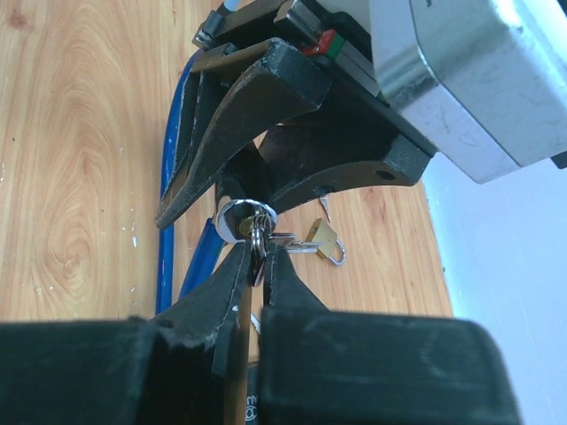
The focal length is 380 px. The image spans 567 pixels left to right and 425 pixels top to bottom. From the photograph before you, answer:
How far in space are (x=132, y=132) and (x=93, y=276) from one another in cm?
13.0

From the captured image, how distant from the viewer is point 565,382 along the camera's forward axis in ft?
1.670

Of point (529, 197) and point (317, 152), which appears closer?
point (317, 152)

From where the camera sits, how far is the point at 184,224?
1.102ft

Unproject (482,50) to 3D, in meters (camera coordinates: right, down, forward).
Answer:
(0.032, -0.026, 0.061)

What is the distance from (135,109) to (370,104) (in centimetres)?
27.7

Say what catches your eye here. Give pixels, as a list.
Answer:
- blue cable [166,266]

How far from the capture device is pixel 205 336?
6.2cm

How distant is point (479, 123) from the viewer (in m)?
0.072

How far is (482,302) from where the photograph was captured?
59.8 cm

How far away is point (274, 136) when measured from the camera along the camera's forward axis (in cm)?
19.0

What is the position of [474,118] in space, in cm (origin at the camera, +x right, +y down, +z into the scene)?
(3.5, -1.8, 7.1)

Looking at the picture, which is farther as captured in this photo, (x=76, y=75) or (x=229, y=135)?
(x=76, y=75)

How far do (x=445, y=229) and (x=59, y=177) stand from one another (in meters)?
0.586

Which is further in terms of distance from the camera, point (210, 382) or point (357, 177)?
point (357, 177)

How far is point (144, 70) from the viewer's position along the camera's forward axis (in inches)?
14.04

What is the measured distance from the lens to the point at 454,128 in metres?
0.074

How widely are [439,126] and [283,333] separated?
58 mm
